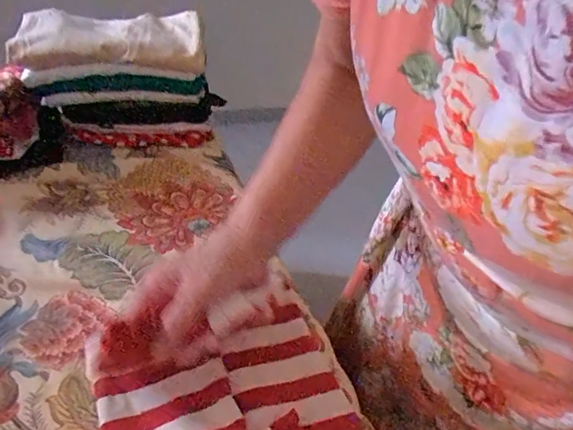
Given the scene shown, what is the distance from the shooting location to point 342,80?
1.303 feet

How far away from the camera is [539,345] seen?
33.7 centimetres

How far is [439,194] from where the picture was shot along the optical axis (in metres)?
0.254

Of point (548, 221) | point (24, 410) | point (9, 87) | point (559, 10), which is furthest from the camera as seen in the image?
point (9, 87)

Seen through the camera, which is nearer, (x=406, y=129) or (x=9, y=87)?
(x=406, y=129)

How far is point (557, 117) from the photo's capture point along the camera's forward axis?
17.3cm

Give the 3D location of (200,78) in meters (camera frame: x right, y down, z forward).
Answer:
(-0.135, -0.215, 0.652)

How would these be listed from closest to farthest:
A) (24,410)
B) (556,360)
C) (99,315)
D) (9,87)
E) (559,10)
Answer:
(559,10)
(556,360)
(24,410)
(99,315)
(9,87)

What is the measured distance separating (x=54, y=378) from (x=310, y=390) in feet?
0.836

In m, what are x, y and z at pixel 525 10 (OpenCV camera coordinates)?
(0.096, -0.082, 0.169)

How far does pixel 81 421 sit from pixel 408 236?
1.249ft

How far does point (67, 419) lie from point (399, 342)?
0.378m

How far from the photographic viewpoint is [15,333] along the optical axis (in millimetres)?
427

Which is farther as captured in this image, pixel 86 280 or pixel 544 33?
pixel 86 280

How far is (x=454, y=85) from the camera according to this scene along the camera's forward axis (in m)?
0.211

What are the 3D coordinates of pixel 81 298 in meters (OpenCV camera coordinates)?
(-0.233, 0.096, 0.473)

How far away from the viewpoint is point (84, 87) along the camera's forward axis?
1.989ft

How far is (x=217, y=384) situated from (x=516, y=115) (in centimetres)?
35.8

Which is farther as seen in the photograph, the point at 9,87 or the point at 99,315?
the point at 9,87

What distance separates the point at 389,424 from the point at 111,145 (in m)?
0.585

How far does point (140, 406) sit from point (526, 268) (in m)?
0.352

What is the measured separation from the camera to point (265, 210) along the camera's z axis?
0.390 meters

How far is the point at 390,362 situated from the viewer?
1.835 feet
